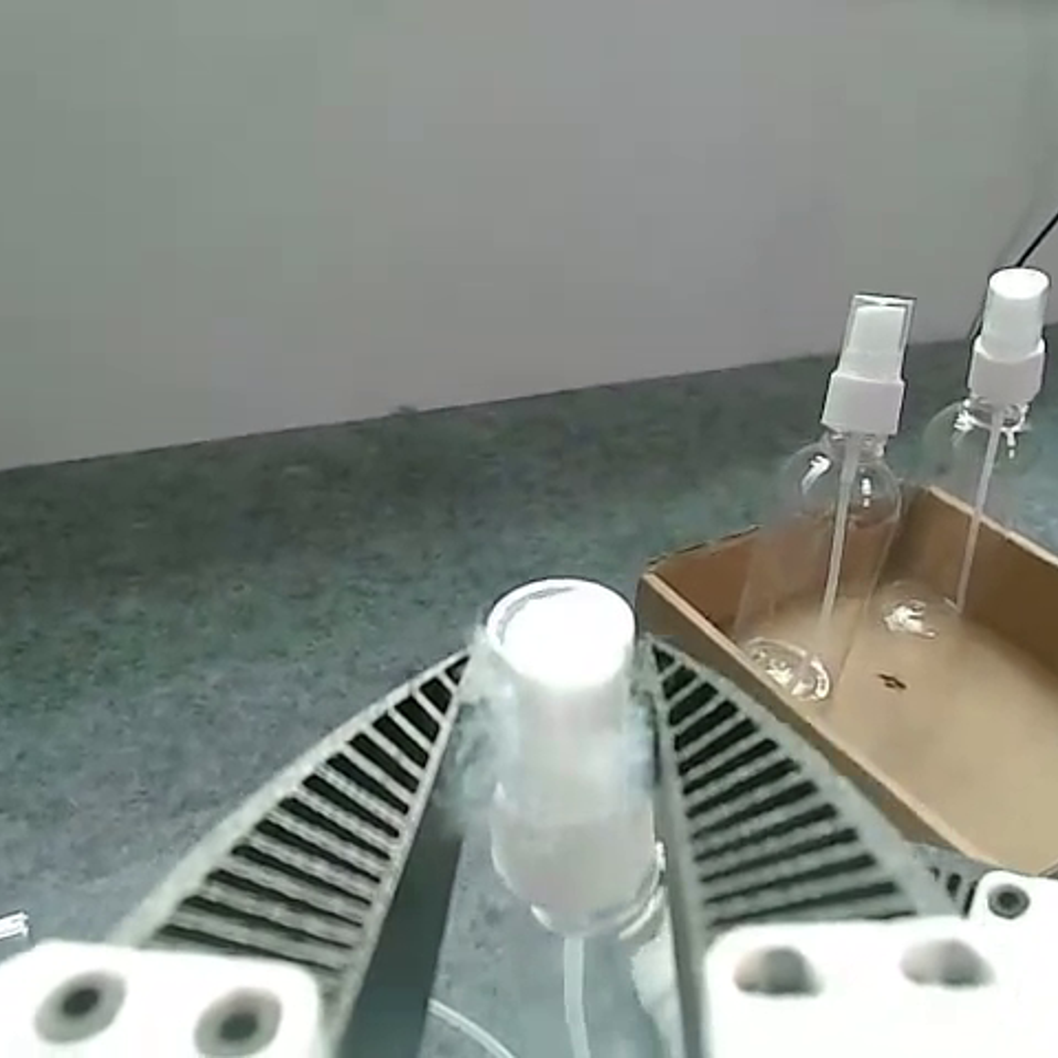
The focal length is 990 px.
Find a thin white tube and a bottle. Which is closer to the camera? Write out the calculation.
Thin white tube: at (576, 1015), depth ≈ 25.8 cm
Bottle: at (816, 563), depth ≈ 33.4 cm
Depths: 25.8 < 33.4
Answer: thin white tube
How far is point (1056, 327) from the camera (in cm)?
67.6
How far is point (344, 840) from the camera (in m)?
0.096
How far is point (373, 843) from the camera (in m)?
0.096
